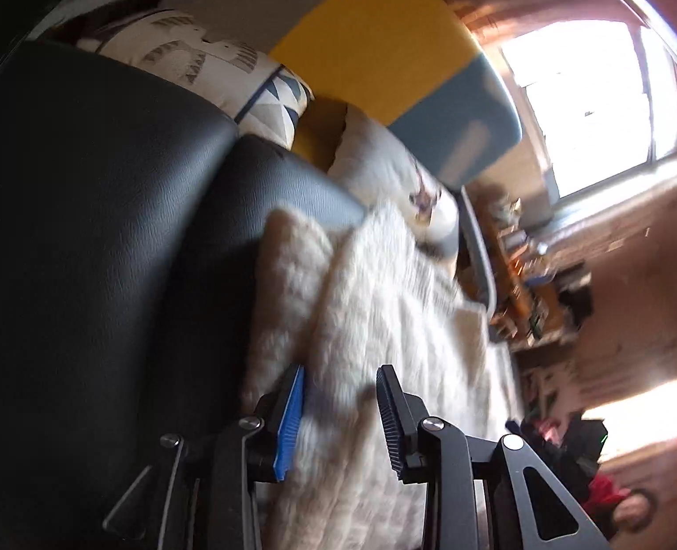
- I want to know how far the surface at [123, 363] is from the camera.
- Approx. 8.6 centimetres
- how far away is the surface at [359, 167] from the surface at [519, 448]
- Approx. 53.1 centimetres
- Say how far the surface at [380, 354] is from the surface at [300, 352].
- Approx. 4.1 centimetres
- whats closer to the camera the surface at [300, 352] or the surface at [513, 231]
- The surface at [300, 352]
